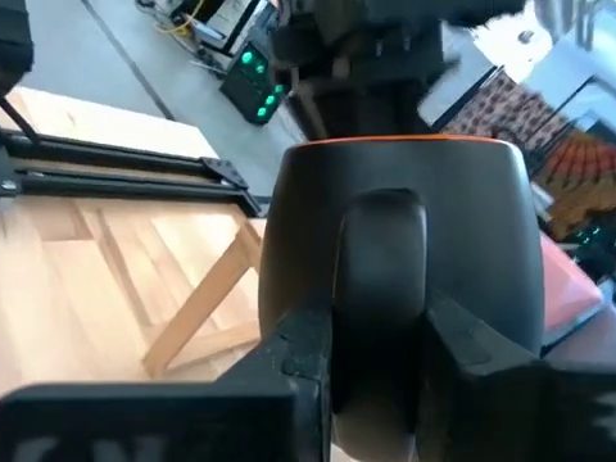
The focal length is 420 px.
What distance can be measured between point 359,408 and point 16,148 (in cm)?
45.5

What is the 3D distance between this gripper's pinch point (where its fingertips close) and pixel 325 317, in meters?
0.03

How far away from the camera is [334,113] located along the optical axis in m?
0.19

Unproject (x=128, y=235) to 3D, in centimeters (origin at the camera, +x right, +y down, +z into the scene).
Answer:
(-19.2, 0.5, 44.6)

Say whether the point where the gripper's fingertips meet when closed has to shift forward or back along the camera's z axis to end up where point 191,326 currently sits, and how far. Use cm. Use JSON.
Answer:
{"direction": "forward", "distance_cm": 21.1}

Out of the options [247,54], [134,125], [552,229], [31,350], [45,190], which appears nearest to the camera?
[31,350]

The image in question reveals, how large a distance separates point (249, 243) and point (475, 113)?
4681mm

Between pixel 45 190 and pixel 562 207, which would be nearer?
pixel 45 190

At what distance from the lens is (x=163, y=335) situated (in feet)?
1.10

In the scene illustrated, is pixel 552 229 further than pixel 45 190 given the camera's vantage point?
Yes

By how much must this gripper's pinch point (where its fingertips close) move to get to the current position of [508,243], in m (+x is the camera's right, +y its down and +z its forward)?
(0.044, -0.015, 0.004)

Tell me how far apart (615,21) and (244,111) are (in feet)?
11.18

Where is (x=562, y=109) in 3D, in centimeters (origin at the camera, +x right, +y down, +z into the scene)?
(236.8, -112.8, 383.8)

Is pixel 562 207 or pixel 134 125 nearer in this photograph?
pixel 134 125

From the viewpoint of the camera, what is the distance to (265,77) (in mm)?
3490

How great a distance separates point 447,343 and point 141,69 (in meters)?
3.38

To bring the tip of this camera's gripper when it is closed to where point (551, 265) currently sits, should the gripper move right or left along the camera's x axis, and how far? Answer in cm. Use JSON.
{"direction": "right", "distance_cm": 17.5}

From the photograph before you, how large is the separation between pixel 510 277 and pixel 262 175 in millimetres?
2892

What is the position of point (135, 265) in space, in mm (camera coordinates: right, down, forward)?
(-175, 34, 422)

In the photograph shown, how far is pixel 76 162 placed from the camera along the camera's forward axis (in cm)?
46.7

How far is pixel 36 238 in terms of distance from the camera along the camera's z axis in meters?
0.37

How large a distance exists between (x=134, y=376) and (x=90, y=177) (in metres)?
0.23

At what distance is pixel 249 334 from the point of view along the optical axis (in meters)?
0.44

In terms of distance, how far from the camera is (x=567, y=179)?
3661mm

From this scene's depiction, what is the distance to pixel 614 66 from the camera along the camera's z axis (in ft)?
12.05

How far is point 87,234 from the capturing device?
0.41 meters

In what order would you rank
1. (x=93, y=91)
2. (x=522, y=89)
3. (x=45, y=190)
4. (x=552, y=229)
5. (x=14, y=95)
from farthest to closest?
(x=522, y=89)
(x=552, y=229)
(x=93, y=91)
(x=14, y=95)
(x=45, y=190)
